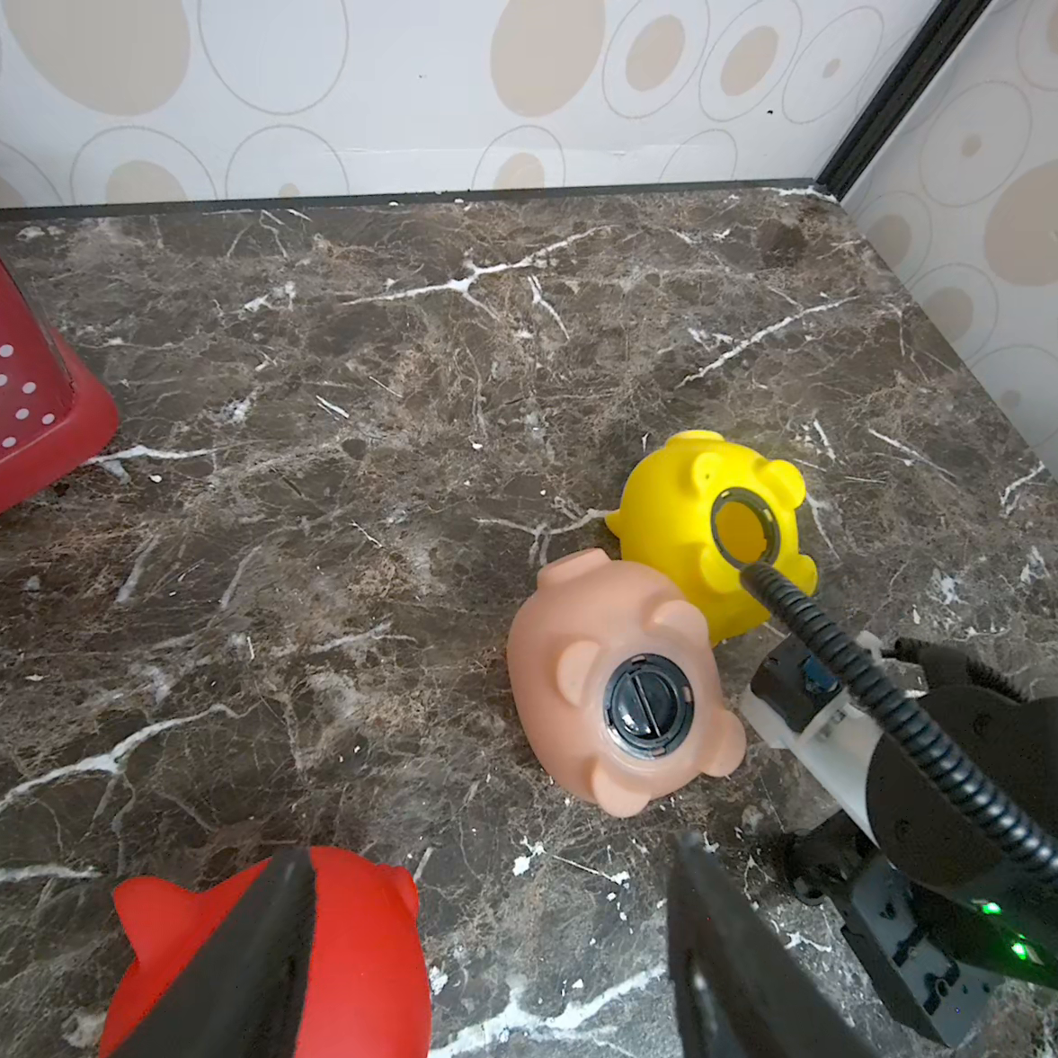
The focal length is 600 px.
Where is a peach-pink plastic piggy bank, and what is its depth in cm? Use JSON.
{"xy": [632, 724], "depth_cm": 27.6}
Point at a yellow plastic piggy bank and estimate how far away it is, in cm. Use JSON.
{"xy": [704, 519], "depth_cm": 32.8}
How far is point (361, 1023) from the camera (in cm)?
20.0
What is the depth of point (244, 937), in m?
0.074
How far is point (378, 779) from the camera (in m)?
0.324
